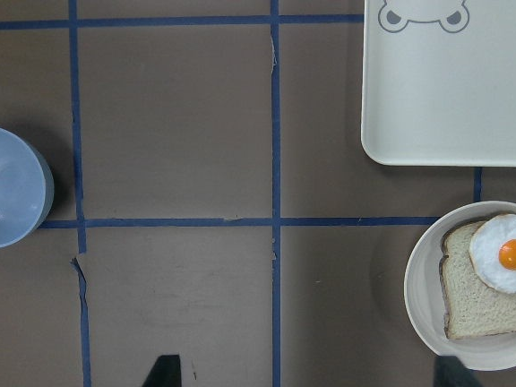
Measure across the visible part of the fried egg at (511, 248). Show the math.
Real span: about 8.9 cm
Endpoints: (511, 214), (511, 292)
Apparent span = 292 - 214 = 78 px
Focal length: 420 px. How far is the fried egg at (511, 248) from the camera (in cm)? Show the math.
Depth = focal length * real span / apparent span = 420 * 8.9 / 78 = 47.9 cm
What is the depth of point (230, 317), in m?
0.512
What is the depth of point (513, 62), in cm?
48.0
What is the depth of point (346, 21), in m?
0.483
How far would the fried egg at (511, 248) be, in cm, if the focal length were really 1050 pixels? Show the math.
Depth = focal length * real span / apparent span = 1050 * 8.9 / 78 = 119.8 cm
